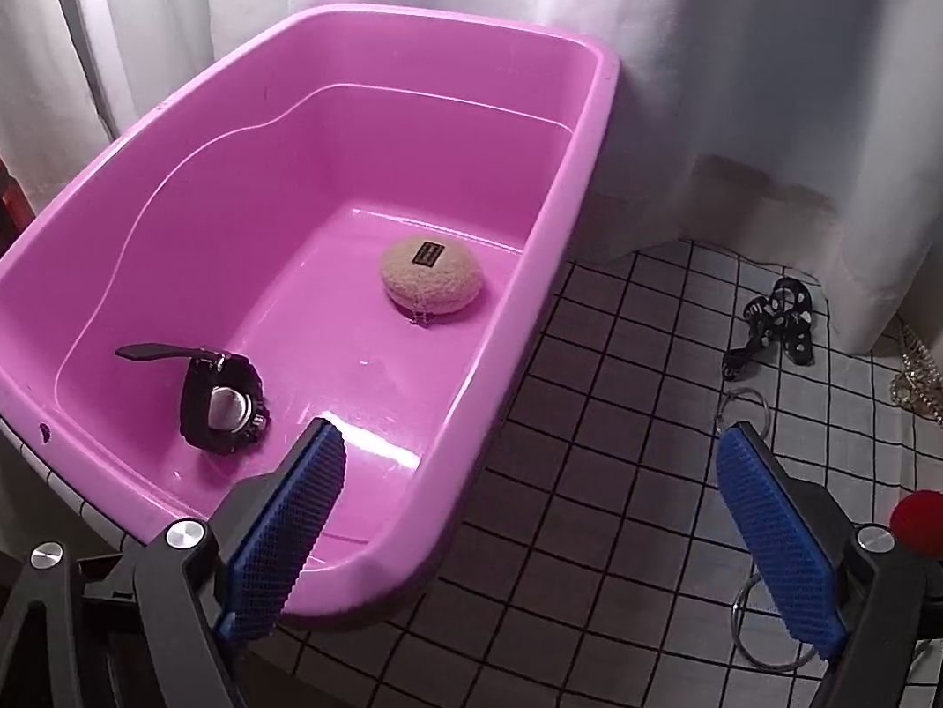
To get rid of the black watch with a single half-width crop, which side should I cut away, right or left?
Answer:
Left
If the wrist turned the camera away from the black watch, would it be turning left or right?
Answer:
Right
